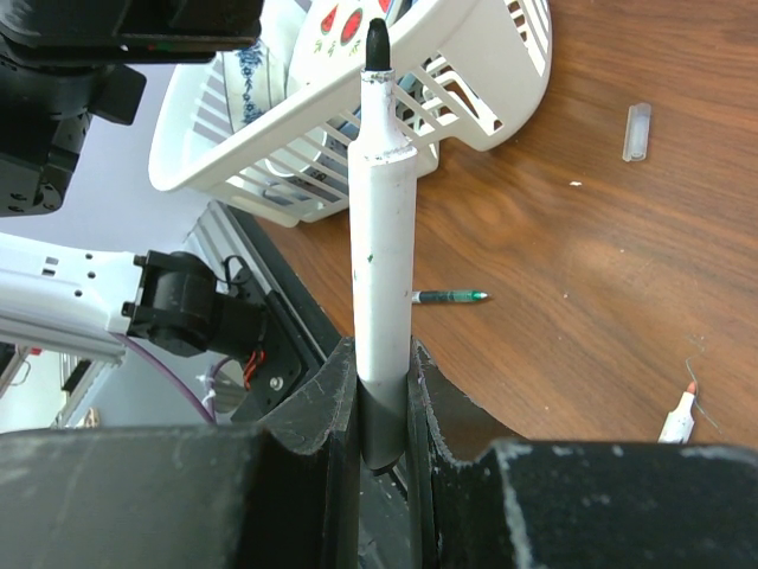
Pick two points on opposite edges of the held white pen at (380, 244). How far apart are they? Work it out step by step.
True span ≈ 1.2 cm
Opposite edges: (351, 244), (413, 244)
Span in pixels = 413 − 351 = 62 px
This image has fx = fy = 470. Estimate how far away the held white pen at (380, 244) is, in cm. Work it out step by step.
Distance from the camera = focal length × true span ÷ span in pixels = 470 × 1.2 ÷ 62 = 9.1 cm
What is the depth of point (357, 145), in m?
0.081
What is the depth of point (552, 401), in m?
0.309
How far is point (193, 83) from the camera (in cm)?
53.7
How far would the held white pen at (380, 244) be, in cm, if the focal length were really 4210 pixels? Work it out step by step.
Distance from the camera = focal length × true span ÷ span in pixels = 4210 × 1.2 ÷ 62 = 81.5 cm
